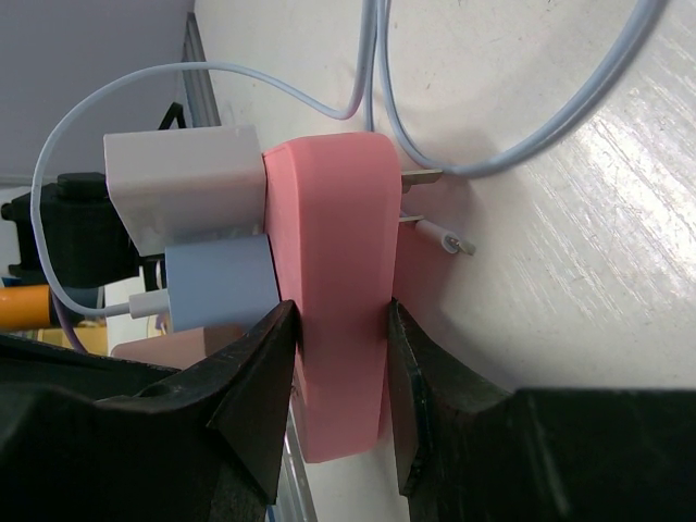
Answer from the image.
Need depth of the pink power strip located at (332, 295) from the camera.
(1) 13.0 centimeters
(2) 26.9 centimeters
(1)

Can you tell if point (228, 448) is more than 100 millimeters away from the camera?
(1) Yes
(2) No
(2)

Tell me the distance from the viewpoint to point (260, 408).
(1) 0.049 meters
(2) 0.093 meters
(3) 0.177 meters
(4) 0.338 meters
(2)

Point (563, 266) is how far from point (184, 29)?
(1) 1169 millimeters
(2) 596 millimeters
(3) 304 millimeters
(2)

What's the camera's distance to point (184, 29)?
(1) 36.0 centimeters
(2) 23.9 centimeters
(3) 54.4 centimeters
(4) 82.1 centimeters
(3)

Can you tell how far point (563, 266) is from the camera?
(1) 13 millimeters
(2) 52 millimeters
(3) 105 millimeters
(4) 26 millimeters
(3)

